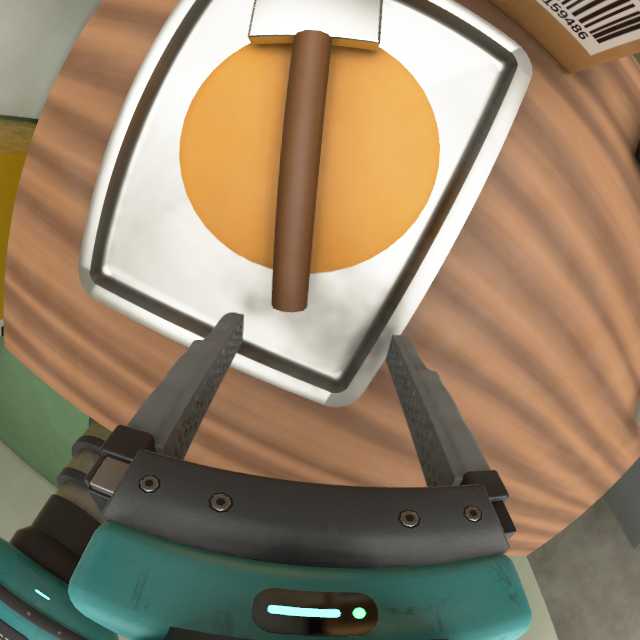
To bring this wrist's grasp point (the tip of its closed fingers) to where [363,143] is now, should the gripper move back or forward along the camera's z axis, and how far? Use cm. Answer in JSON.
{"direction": "back", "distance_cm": 2.3}

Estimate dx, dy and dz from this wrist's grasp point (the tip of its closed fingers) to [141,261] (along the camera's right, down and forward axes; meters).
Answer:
(-0.119, -0.049, 0.014)

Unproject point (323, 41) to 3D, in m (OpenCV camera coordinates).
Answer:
(0.002, -0.137, 0.108)

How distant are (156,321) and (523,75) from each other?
0.285 m

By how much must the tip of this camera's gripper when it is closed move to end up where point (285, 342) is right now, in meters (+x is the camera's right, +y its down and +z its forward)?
(-0.021, 0.005, 0.035)

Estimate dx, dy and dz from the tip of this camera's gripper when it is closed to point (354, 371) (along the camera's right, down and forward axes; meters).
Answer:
(0.024, 0.024, 0.029)

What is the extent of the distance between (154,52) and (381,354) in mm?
240

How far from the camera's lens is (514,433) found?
241 millimetres

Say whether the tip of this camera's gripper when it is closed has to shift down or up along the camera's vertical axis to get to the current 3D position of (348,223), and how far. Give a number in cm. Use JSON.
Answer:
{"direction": "up", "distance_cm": 6.2}

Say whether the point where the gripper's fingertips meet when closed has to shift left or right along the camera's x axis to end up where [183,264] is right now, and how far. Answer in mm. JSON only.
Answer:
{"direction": "left", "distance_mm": 86}

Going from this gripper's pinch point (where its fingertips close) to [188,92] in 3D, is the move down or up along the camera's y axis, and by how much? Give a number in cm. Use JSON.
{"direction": "up", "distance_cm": 14.9}

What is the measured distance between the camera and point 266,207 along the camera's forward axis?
0.522 feet

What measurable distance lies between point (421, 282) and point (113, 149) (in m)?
0.206

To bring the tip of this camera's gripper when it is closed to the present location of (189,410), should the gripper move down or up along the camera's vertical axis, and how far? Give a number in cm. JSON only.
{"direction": "down", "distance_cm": 1.9}

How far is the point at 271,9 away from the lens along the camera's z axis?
0.102 metres

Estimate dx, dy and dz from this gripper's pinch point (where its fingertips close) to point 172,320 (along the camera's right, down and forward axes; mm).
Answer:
(-94, -10, 16)

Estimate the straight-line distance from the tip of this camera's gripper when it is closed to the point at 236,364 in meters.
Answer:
0.061

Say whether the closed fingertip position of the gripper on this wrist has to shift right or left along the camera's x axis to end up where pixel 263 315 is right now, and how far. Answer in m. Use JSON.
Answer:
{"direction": "left", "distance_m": 0.035}

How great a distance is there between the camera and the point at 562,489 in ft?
0.957

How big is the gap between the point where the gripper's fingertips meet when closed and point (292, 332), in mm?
36
